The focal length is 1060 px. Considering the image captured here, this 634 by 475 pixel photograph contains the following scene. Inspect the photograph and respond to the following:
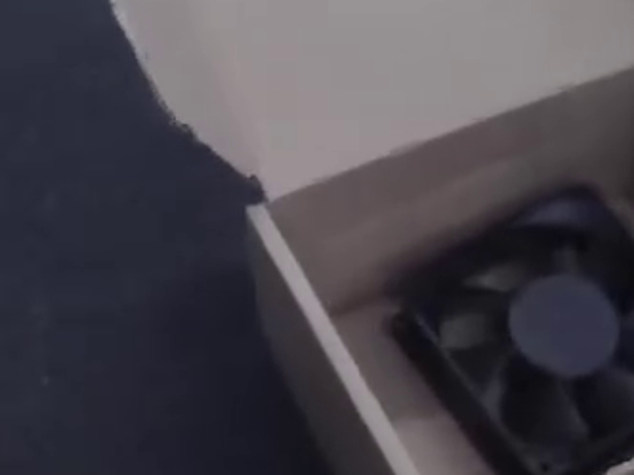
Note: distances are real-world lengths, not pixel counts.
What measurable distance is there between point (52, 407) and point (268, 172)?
0.132 metres

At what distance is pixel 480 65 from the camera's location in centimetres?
35.0

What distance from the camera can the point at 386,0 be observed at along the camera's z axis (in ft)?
1.145

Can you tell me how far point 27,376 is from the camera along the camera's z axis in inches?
15.35

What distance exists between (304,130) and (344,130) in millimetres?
13

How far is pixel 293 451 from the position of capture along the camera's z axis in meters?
0.375

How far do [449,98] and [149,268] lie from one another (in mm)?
145

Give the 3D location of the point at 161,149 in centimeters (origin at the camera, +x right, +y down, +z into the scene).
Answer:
(-6.7, -3.8, 45.3)

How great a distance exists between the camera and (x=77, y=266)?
419 mm

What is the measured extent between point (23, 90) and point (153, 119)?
0.221ft

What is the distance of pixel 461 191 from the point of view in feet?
1.240

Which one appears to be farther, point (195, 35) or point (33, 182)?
point (33, 182)

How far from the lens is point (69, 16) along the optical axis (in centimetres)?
50.3

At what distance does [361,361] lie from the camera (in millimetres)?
396

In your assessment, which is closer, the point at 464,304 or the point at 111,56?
the point at 464,304

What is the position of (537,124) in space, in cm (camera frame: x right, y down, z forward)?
(7.8, -4.0, 36.5)

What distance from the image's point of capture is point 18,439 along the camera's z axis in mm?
375

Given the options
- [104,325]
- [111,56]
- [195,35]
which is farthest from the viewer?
[111,56]

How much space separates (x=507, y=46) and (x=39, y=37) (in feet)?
0.814

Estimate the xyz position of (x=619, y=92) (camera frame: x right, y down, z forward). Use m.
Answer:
(0.111, -0.054, 0.372)

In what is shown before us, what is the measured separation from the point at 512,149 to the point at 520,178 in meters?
0.022

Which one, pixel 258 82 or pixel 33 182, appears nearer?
pixel 258 82

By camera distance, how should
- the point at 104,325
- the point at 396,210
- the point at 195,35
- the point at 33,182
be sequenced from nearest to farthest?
the point at 195,35, the point at 396,210, the point at 104,325, the point at 33,182
